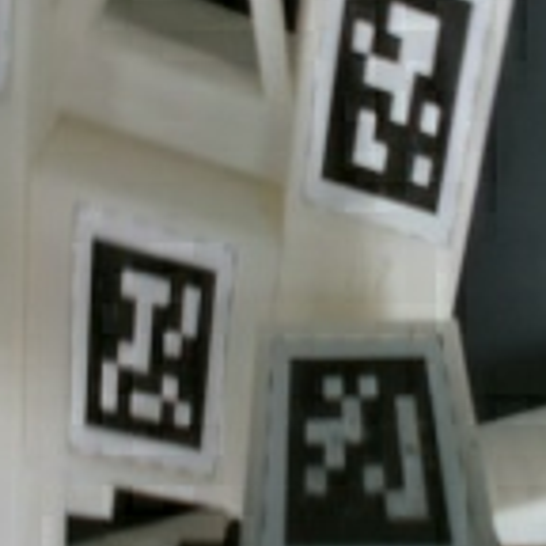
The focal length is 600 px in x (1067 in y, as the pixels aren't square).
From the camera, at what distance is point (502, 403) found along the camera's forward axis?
22.3 centimetres

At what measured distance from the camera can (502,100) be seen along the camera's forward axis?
19.7cm

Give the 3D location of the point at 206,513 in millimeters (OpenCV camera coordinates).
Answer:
(-24, 49, 221)

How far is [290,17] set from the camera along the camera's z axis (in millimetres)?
190

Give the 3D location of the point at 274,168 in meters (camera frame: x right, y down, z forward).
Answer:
(0.000, -0.013, 0.129)

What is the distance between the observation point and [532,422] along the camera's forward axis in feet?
0.724

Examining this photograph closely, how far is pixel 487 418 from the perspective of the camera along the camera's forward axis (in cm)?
22.5

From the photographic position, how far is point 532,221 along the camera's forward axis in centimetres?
20.7

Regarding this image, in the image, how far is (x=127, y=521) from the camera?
8.88 inches

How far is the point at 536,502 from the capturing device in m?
0.198

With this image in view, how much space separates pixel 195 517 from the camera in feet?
0.724

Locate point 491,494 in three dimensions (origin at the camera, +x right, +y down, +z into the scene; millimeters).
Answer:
(76, 44, 205)
